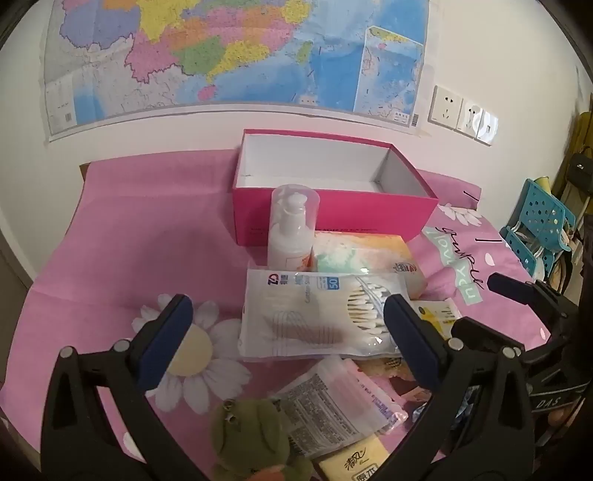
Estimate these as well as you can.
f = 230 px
Question: Depth estimate for the point at (239, 263), please.
A. 183 millimetres B. 278 millimetres
Answer: B

Question: Need depth of the point at (395, 255) from the camera.
A. 232 millimetres B. 55 millimetres C. 113 millimetres D. 477 millimetres
Answer: A

Question: Need depth of the point at (242, 256) from the camera.
A. 146 millimetres B. 205 millimetres C. 288 millimetres D. 104 millimetres
Answer: C

Question: dist the point at (322, 74) to the point at (239, 263)?
A. 222 millimetres B. 344 millimetres
Answer: B

Question: Estimate depth: the point at (428, 70).
A. 304 millimetres B. 602 millimetres C. 154 millimetres D. 1192 millimetres
Answer: A

